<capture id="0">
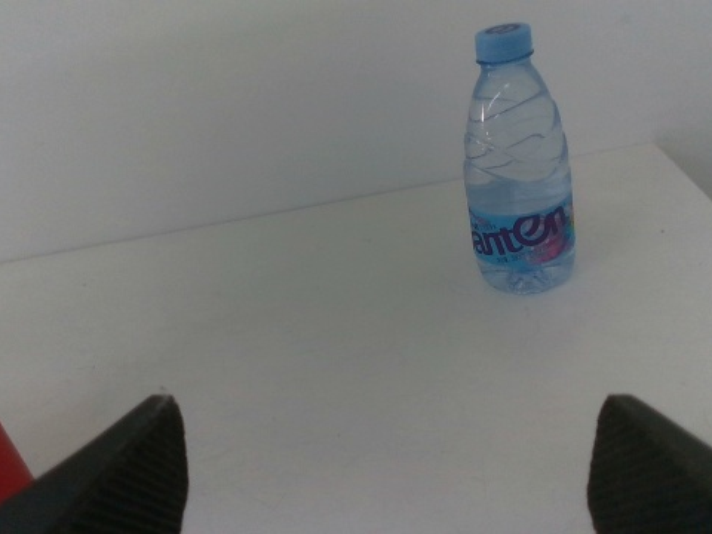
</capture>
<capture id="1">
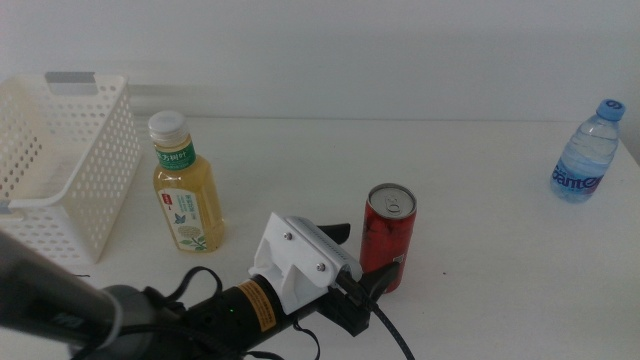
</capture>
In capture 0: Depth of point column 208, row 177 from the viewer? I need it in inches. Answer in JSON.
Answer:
{"value_in": 25.2}
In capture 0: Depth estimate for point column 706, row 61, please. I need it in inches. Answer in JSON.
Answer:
{"value_in": 22.3}
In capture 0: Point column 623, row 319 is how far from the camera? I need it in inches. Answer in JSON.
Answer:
{"value_in": 15.7}
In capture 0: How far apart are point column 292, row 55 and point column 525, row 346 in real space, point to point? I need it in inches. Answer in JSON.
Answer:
{"value_in": 13.0}
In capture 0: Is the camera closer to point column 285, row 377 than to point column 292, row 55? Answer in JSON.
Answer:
{"value": true}
